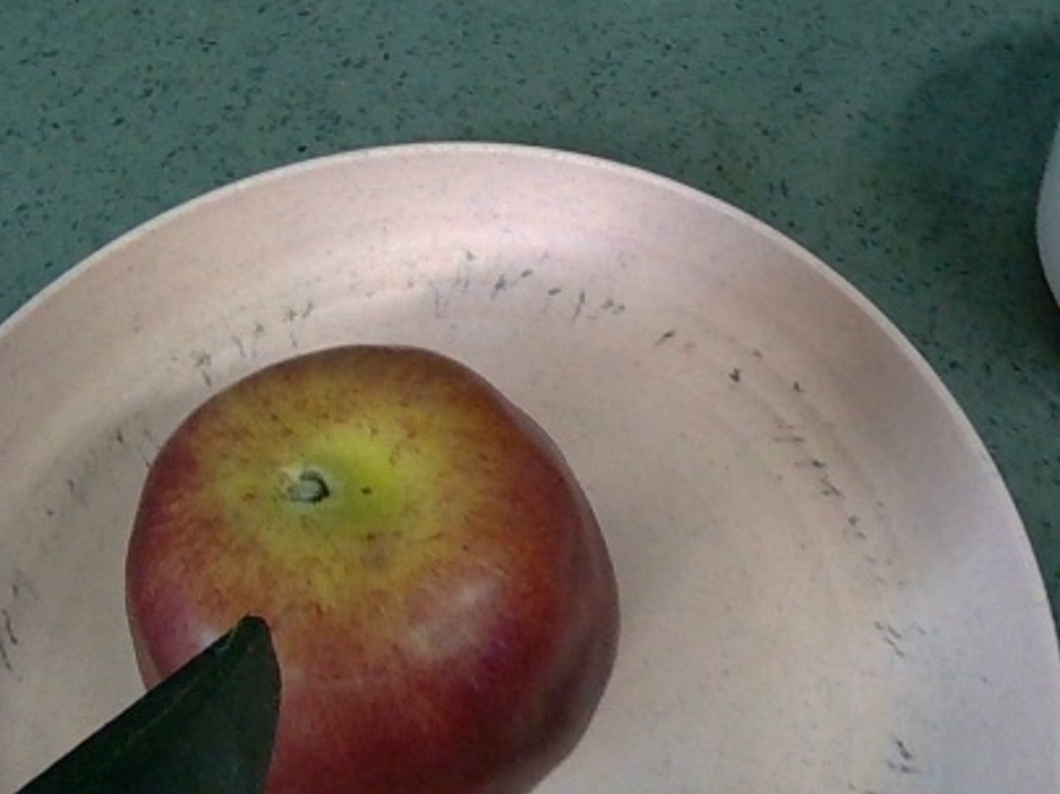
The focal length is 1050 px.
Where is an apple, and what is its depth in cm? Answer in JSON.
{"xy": [361, 494], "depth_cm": 14.4}
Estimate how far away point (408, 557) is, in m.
0.14
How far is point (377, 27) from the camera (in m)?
0.29
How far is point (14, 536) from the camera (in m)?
0.21
